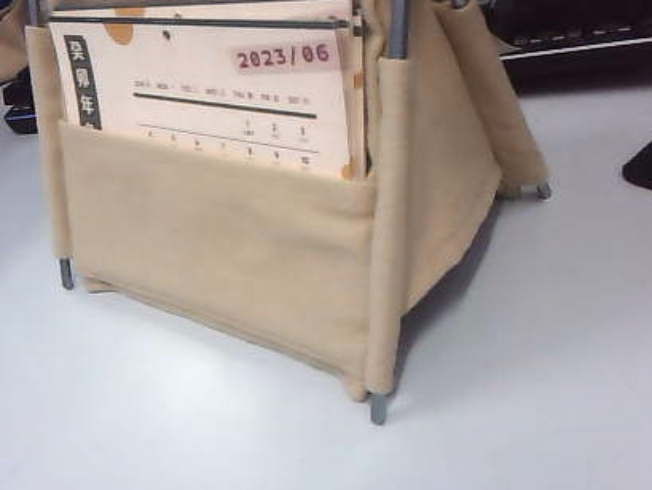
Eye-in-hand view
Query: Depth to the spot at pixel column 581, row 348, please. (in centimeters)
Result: About 24.9 cm.
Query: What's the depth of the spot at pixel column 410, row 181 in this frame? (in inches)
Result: 8.9 in.
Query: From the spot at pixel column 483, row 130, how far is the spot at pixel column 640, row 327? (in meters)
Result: I'd say 0.087 m.
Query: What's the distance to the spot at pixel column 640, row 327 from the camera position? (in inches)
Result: Maybe 9.8 in.
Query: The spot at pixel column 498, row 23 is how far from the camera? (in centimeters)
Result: It's 38.3 cm away.
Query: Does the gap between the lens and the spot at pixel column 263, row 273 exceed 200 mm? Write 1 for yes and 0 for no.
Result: 1
